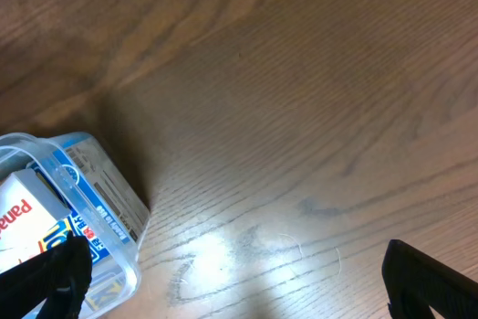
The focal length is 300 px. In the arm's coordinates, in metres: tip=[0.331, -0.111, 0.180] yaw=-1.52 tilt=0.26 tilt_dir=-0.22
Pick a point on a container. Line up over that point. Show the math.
Container: pixel (108, 217)
Where the gripper would land: (223, 153)
Offset right in the image ≈ -0.086 m
Offset up in the image ≈ -0.034 m
Image right, in the arm's axes = (cos(yaw), sin(yaw)) = (cos(-1.52), sin(-1.52)) = (0.051, -0.999)
Image up, in the arm's axes = (-sin(yaw), cos(yaw)) = (0.999, 0.051)
Move = offset right × image right + offset up × image up = -0.086 × (0.051, -0.999) + (-0.034) × (0.999, 0.051) = (-0.038, 0.084) m
New position = tip + move = (0.331, -0.111) + (-0.038, 0.084) = (0.293, -0.027) m
Distance to move = √((-0.038)² + 0.084²) = 0.092 m
Lined up to begin with (within 0.02 m)? 0.092 ≥ 0.02, so no
